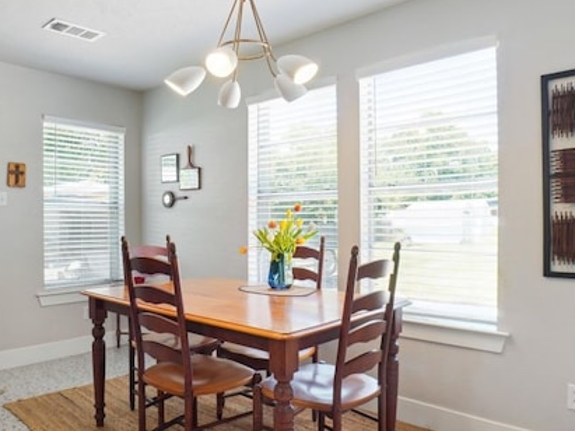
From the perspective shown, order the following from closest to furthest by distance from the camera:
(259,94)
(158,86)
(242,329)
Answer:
(242,329) → (259,94) → (158,86)

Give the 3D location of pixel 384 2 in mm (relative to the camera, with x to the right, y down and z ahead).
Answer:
(555, -1252, 2982)

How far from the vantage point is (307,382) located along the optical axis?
6.95ft

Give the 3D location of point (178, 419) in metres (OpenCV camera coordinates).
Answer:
(-0.57, 1.07, 2.45)

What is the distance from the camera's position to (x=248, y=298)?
8.06 feet

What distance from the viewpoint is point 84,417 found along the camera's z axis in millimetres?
2751

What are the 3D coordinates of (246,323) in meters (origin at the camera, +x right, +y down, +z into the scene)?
(-0.16, 0.42, 1.87)

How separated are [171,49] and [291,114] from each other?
104 cm

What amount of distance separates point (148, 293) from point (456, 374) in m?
1.76

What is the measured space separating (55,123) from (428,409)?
366cm

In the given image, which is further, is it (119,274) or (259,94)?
(119,274)

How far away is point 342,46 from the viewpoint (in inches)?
129

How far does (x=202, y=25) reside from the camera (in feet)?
10.6

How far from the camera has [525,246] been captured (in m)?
2.56

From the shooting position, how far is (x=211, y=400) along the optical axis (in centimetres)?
313

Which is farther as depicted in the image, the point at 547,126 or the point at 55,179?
the point at 55,179

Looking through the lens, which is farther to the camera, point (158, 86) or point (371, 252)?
point (158, 86)

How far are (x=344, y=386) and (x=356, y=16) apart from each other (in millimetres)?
2270

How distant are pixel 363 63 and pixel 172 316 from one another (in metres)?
2.00

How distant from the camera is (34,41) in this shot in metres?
3.34

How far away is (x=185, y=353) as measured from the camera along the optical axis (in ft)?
6.47

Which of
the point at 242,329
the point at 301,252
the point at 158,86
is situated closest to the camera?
the point at 242,329

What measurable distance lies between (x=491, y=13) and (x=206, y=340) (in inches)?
95.2
